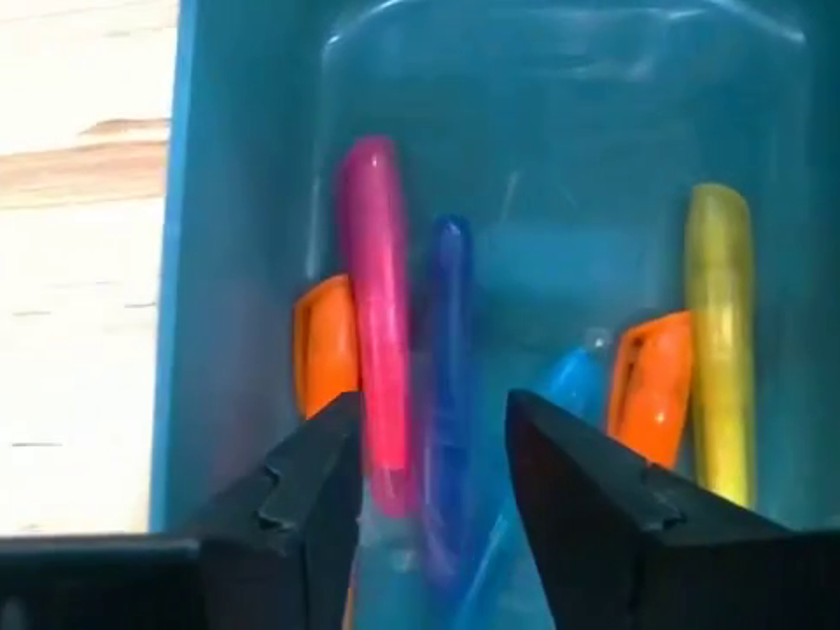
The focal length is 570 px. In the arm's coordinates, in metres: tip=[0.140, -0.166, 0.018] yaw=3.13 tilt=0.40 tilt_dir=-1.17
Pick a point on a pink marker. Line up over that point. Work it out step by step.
Pink marker: pixel (370, 202)
Going straight down, the gripper lands at: (450, 395)
Gap right in the image ≈ -0.019 m
Gap up in the image ≈ 0.045 m
Image right, in the arm's axes = (cos(yaw), sin(yaw)) = (cos(3.13), sin(3.13)) = (-1.000, 0.012)
Image up, in the arm's axes = (-sin(yaw), cos(yaw)) = (-0.012, -1.000)
Move = gap right × image right + gap up × image up = -0.019 × (-1.000, 0.012) + 0.045 × (-0.012, -1.000) = (0.018, -0.045) m
New position = tip + move = (0.140, -0.166) + (0.018, -0.045) = (0.158, -0.211) m
Distance to move = √(0.018² + (-0.045)²) = 0.048 m
Lined up already (within 0.02 m)? 0.048 ≥ 0.02, so no
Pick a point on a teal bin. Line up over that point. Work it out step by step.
Teal bin: pixel (560, 107)
Going straight down, the gripper lands at: (450, 395)
Gap right in the image ≈ 0.025 m
Gap up in the image ≈ 0.069 m
Image right, in the arm's axes = (cos(yaw), sin(yaw)) = (cos(3.13), sin(3.13)) = (-1.000, 0.012)
Image up, in the arm's axes = (-sin(yaw), cos(yaw)) = (-0.012, -1.000)
Move = gap right × image right + gap up × image up = 0.025 × (-1.000, 0.012) + 0.069 × (-0.012, -1.000) = (-0.026, -0.069) m
New position = tip + move = (0.140, -0.166) + (-0.026, -0.069) = (0.114, -0.235) m
Distance to move = √((-0.026)² + (-0.069)²) = 0.074 m
Lined up already (within 0.02 m)? 0.074 ≥ 0.02, so no
